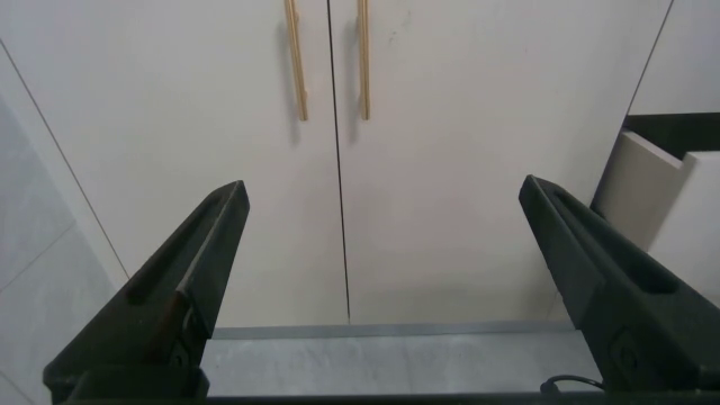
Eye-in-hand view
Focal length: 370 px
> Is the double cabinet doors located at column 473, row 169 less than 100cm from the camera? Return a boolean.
true
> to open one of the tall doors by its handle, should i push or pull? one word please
pull
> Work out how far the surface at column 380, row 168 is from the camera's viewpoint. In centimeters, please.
51.4cm
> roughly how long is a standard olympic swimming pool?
about 50 metres
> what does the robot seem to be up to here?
probably opening or closing a cupboard or drawer
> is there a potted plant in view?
no, there isn't one
